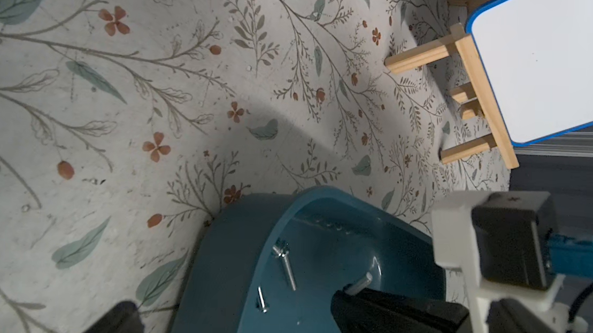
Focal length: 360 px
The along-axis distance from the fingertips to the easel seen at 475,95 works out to 29 cm.
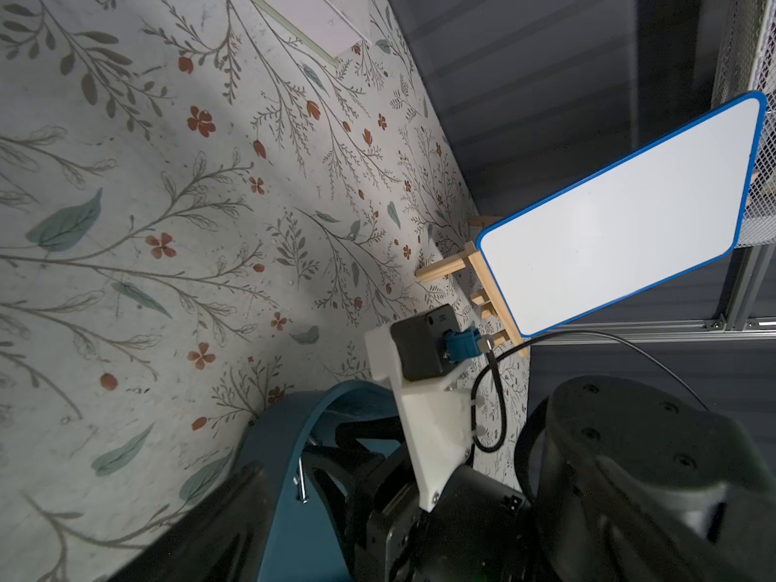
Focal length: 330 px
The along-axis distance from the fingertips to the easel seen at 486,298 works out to 32 cm.
